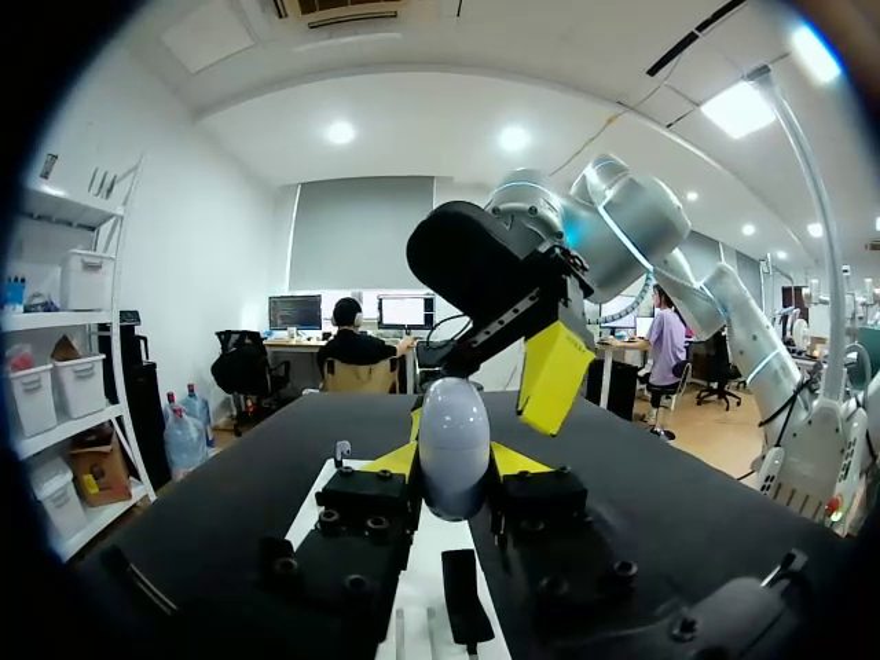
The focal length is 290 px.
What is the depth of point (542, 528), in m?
0.065
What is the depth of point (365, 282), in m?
2.767
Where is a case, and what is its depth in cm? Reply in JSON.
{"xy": [454, 443], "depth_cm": 9.3}
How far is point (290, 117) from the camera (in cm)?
145.5
